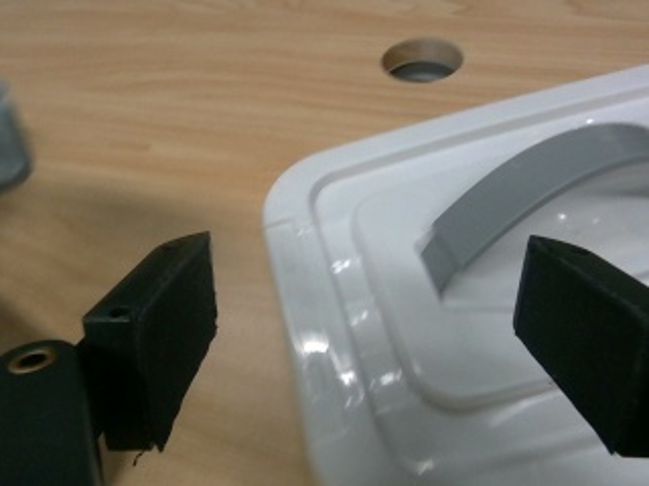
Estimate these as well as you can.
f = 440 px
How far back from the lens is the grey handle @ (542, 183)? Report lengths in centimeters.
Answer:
14.5 cm
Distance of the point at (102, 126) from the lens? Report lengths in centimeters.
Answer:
27.8 cm
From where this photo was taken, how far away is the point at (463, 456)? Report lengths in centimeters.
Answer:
14.0 cm
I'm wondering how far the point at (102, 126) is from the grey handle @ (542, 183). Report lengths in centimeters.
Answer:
25.7 cm
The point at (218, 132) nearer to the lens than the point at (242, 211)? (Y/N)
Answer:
N
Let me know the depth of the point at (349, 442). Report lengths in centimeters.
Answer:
14.7 cm
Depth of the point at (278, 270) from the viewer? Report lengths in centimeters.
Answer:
18.2 cm
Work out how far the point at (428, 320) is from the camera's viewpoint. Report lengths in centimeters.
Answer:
16.9 cm
